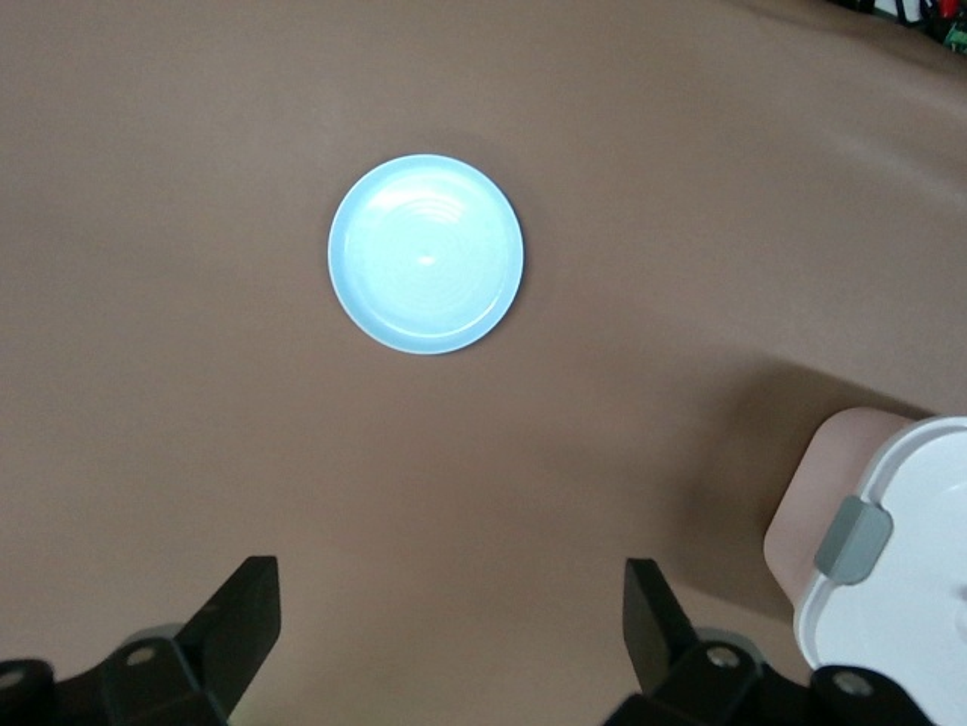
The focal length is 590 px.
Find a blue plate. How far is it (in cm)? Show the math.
Pixel: (425, 235)
Opposite edges: (425, 155), (425, 353)
Size in the image = 353 - 155 = 198 px
Actual size ≈ 18.5 cm
Distance from the camera = focal length · actual size / size in the image = 590 · 18.5 / 198 = 55.1 cm
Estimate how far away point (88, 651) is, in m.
0.663
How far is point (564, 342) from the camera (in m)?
0.578
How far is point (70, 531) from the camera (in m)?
0.638
